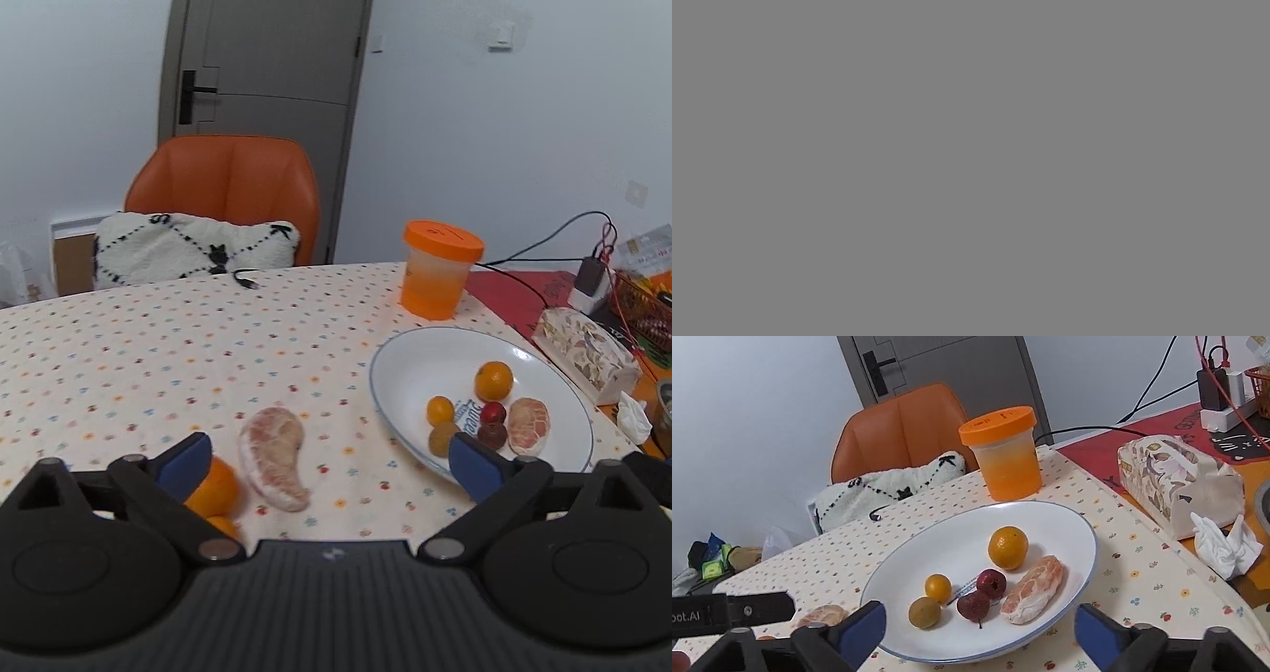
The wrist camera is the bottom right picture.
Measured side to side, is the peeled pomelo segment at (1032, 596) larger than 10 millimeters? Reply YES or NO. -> YES
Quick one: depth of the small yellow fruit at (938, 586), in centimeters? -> Somewhere near 31.1 centimeters.
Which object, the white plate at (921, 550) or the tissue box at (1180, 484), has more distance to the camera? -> The white plate is the more distant one.
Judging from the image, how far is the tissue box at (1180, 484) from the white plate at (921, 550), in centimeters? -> roughly 26.1 centimeters
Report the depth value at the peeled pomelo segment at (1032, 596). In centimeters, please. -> Close to 25.6 centimeters.
